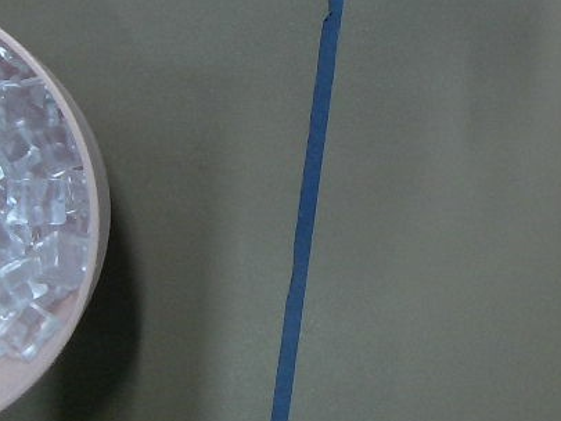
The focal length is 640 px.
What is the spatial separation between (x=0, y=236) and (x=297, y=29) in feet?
0.615

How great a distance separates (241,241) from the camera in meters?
0.374

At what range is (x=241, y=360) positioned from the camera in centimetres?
38.2

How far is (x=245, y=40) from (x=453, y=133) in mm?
130

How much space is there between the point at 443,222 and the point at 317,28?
132 mm

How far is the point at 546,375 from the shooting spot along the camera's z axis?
0.371m

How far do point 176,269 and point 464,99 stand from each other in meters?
0.192

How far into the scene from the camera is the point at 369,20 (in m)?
0.354

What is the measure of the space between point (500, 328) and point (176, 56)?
0.244 metres

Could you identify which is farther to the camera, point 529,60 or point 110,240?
point 110,240

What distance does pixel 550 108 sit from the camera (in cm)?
35.3

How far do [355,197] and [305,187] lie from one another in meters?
0.029

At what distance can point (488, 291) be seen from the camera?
36.8 centimetres

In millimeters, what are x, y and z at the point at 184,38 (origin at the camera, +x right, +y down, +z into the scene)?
(-54, -98, 363)

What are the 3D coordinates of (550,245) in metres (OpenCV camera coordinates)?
(0.157, 0.021, 0.362)

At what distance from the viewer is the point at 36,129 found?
318 millimetres

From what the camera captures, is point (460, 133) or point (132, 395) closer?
point (460, 133)

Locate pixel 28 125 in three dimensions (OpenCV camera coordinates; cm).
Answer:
(-12.1, -4.1, 31.8)

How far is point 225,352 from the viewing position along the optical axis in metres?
0.382

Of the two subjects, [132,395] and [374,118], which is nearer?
[374,118]

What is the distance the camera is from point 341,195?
0.367 metres
